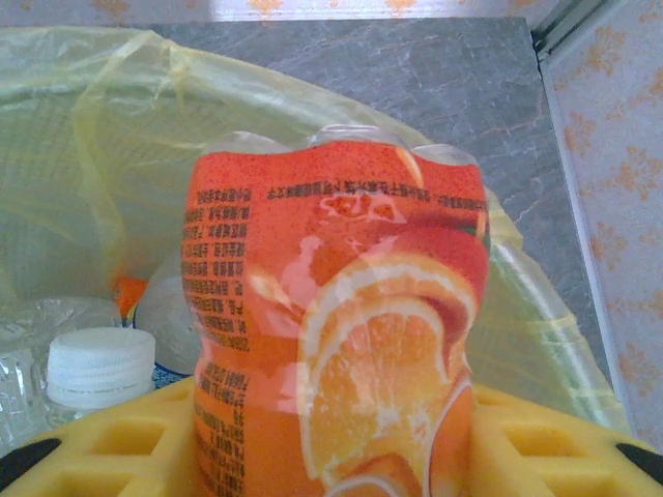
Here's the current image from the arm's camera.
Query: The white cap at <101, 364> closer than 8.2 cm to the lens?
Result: Nope
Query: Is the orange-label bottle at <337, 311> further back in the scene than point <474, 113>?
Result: Nope
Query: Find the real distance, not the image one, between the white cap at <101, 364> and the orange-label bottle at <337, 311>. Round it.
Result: 11 cm
